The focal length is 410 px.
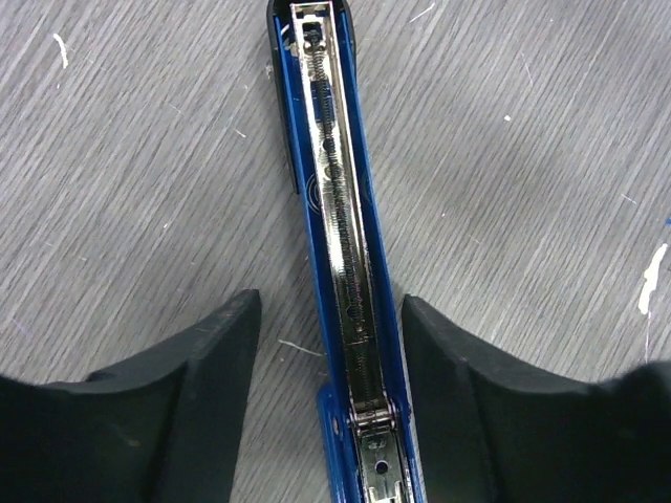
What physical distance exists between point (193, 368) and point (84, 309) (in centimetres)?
9.0

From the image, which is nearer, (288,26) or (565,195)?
(288,26)

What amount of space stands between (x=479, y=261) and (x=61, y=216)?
0.156 metres

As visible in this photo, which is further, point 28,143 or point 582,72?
point 582,72

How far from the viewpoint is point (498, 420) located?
63mm

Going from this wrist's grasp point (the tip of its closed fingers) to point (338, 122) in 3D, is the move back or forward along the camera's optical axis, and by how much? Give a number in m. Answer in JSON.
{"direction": "back", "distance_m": 0.018}

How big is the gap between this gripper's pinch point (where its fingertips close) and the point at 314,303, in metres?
0.008

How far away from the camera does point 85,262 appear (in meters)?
0.145

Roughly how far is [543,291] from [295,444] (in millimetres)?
116

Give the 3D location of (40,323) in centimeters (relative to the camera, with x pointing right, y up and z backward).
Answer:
(-10.4, -2.5, -14.3)

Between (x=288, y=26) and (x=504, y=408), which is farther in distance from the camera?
(x=288, y=26)

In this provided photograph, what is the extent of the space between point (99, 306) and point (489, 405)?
135 millimetres

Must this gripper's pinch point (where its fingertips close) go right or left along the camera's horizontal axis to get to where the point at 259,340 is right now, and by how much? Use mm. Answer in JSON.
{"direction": "left", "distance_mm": 26}

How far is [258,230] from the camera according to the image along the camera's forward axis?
0.152 m

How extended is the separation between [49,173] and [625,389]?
17.1 cm

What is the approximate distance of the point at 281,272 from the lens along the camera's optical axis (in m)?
0.153

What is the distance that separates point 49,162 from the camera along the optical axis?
0.470ft

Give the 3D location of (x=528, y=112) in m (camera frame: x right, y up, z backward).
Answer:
(0.079, 0.057, -0.165)

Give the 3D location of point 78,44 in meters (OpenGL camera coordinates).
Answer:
(-0.091, 0.074, -0.144)

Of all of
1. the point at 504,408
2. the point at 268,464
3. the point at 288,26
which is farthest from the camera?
the point at 268,464

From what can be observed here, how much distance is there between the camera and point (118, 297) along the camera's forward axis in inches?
5.76

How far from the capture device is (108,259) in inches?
5.74

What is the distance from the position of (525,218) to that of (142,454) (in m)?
0.155

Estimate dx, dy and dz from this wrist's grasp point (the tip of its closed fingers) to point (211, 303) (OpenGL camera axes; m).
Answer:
(-0.043, -0.001, -0.001)

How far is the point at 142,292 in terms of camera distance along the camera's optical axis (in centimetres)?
14.7

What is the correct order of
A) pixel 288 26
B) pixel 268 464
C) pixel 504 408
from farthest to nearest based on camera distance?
pixel 268 464 → pixel 288 26 → pixel 504 408

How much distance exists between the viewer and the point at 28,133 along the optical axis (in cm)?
14.2
